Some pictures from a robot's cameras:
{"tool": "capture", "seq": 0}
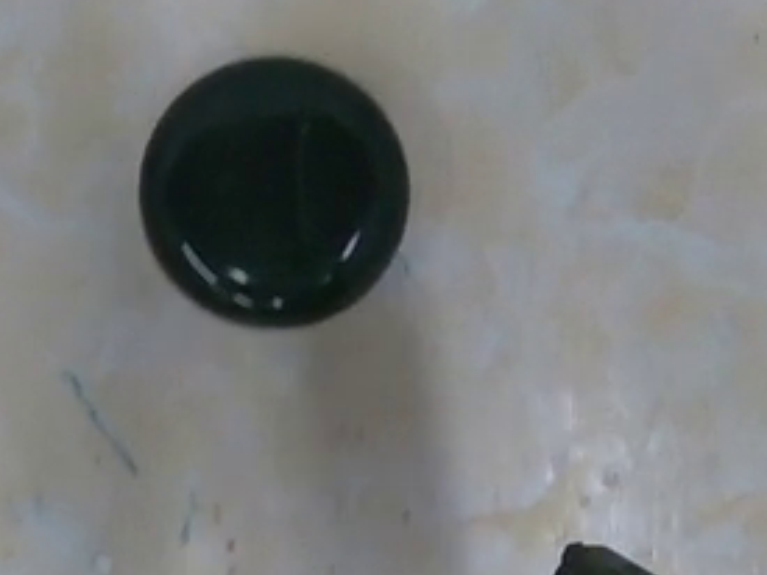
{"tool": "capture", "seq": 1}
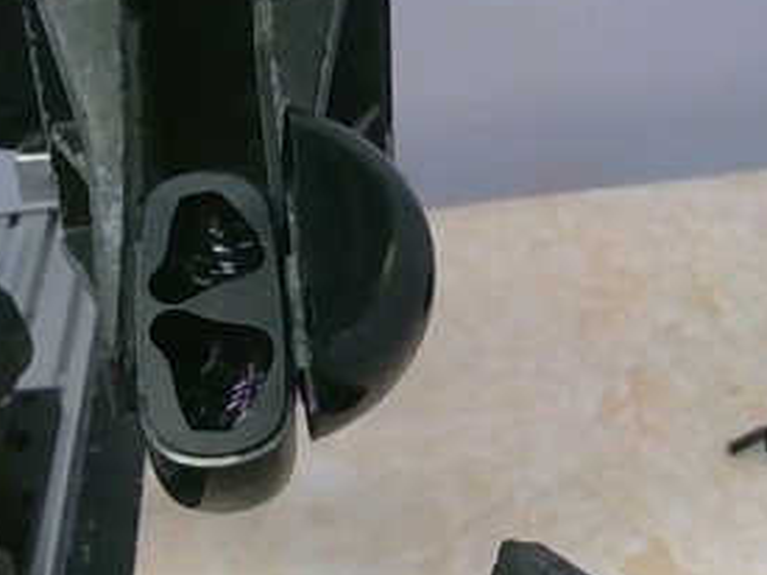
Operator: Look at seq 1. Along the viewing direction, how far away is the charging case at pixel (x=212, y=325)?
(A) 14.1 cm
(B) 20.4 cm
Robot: A
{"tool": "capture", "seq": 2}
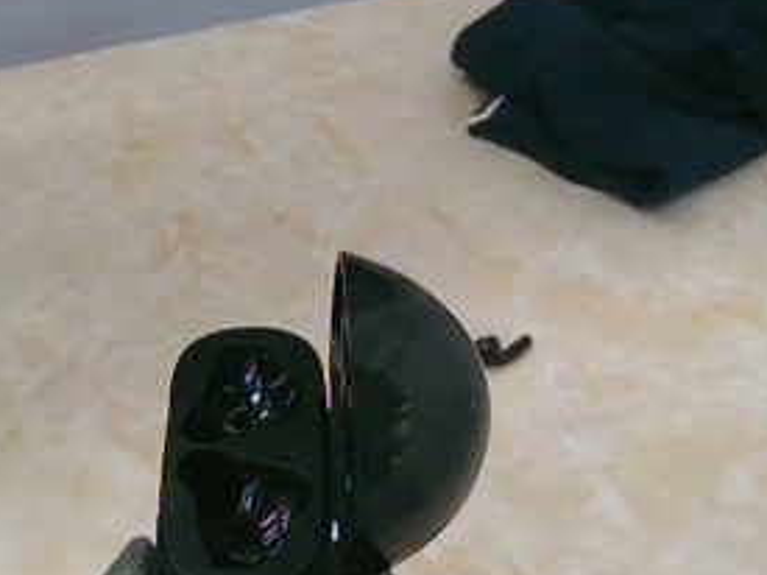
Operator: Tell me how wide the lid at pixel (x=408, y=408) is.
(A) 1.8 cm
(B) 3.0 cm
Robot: A
